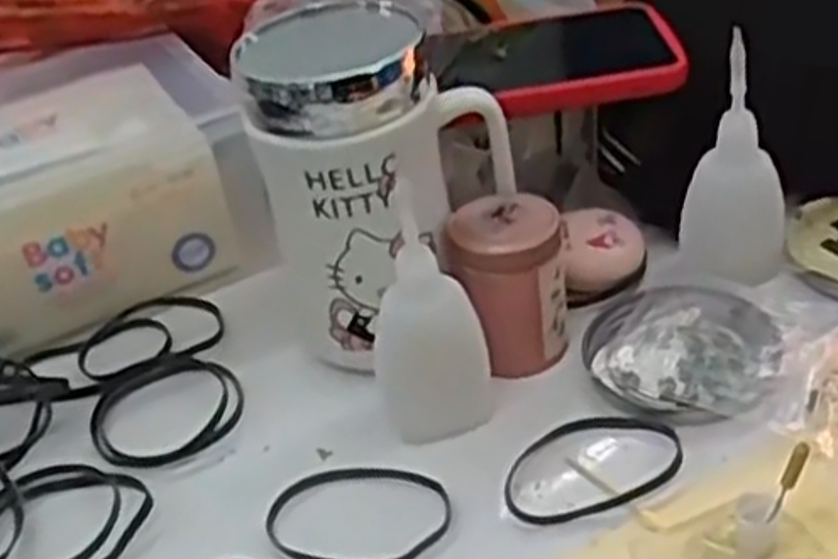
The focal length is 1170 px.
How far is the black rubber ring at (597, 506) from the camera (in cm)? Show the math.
Edge pixels: (502, 490), (680, 439)
True size ≈ 7.0 cm
Size in pixels = √((680 − 502)² + (490 − 439)²) = 185 px
Depth = focal length × true size ÷ size in pixels = 1170 × 7.0 ÷ 185 = 44.3 cm
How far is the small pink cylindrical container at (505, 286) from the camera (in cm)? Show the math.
Edge pixels: (500, 194), (510, 378)
True size ≈ 7.7 cm
Size in pixels = √((510 − 500)² + (378 − 194)²) = 184 px
Depth = focal length × true size ÷ size in pixels = 1170 × 7.7 ÷ 184 = 49.0 cm
